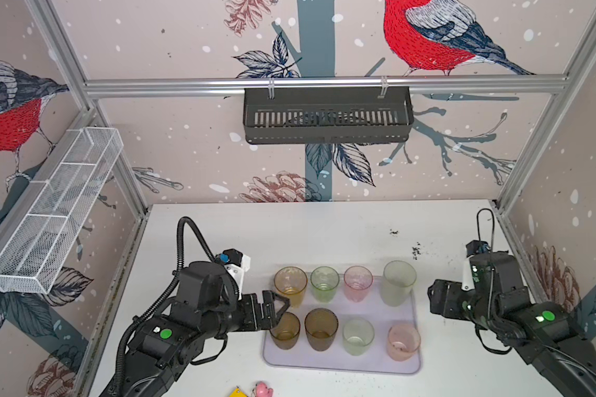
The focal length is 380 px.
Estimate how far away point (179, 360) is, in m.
0.516
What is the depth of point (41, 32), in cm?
82.1
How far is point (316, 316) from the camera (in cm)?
88.1
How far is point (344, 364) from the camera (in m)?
0.895
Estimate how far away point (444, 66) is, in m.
0.935
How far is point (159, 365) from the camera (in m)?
0.492
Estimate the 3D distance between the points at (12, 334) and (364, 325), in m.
0.722
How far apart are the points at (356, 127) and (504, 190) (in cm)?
54.1
